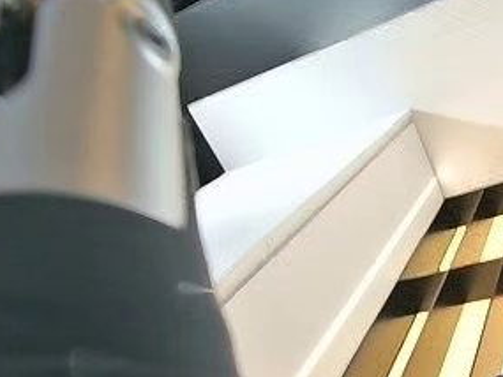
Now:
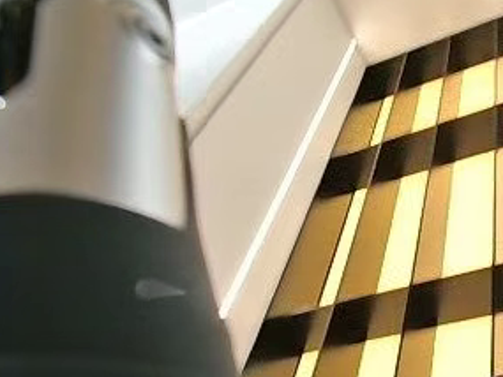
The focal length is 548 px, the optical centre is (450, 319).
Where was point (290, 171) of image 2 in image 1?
[357, 290]
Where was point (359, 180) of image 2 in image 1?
[422, 303]
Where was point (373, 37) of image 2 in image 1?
[453, 174]
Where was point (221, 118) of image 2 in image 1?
[302, 239]
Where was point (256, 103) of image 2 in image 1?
[335, 227]
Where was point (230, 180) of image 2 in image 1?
[297, 296]
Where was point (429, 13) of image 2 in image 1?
out of view
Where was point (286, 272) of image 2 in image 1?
out of view
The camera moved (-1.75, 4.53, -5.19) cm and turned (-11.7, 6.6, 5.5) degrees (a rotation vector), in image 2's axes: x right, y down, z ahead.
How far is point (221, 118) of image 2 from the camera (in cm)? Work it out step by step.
Match in image 1: (302, 239)
Lens distortion: too large to triangulate
Depth by eye ≈ 120.9 cm
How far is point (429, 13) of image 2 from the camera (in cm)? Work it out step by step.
Match in image 1: out of view, so can't triangulate
Depth by eye ≈ 190.8 cm
